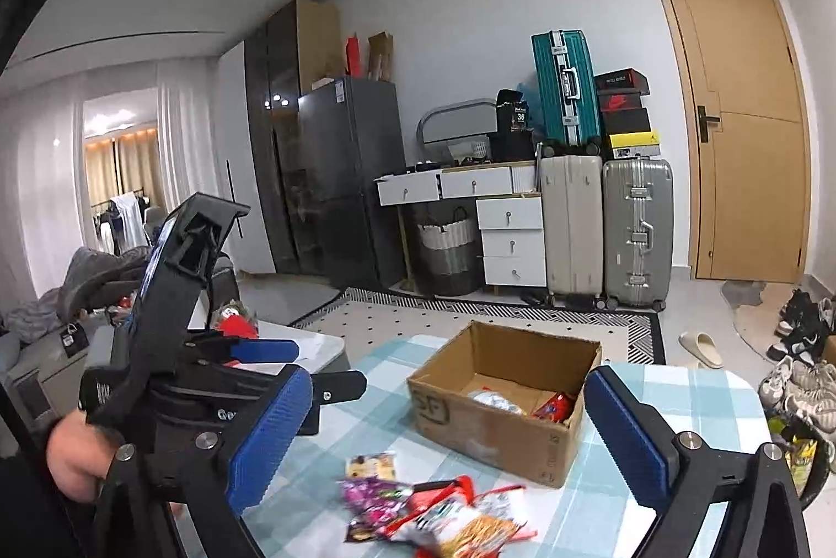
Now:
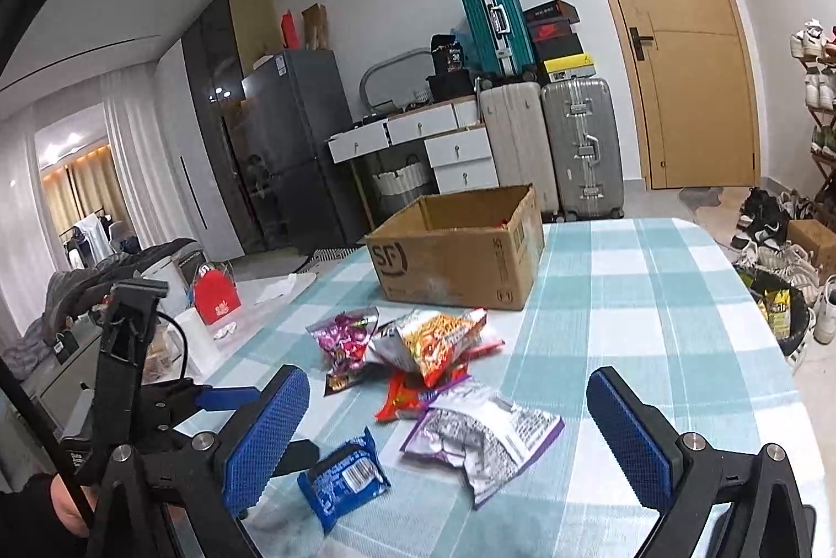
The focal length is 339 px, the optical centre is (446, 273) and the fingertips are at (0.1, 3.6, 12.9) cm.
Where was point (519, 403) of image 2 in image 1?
out of view
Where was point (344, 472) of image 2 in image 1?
out of view
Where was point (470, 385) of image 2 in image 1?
out of view
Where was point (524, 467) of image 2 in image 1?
out of view
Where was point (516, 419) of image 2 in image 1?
out of view
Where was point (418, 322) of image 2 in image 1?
[457, 525]
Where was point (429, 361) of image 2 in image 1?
out of view
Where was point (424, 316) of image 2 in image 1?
[463, 517]
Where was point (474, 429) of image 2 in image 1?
out of view
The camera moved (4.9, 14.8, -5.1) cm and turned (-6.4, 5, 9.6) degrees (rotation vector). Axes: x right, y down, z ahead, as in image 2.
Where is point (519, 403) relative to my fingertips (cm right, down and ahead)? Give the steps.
In image 1: out of view, so can't triangulate
Depth by eye ≈ 29.1 cm
Right of the camera ≈ 6.7 cm
Down from the camera ≈ 12.0 cm
Offset = (right, down, depth) − fingertips = (6.7, 12.0, 29.1) − (0.1, 3.6, 12.9) = (6.6, 8.4, 16.2) cm
If I closed now, would that point be between the fingertips? no
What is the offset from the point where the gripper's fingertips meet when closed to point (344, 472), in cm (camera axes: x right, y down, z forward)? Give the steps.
In image 1: out of view, so can't triangulate
Depth by eye ≈ 22.9 cm
Right of the camera ≈ -8.1 cm
Down from the camera ≈ 15.9 cm
Offset = (right, down, depth) − fingertips = (-8.1, 15.9, 22.9) − (0.1, 3.6, 12.9) = (-8.2, 12.3, 10.0) cm
If I closed now, would that point be between the fingertips? no
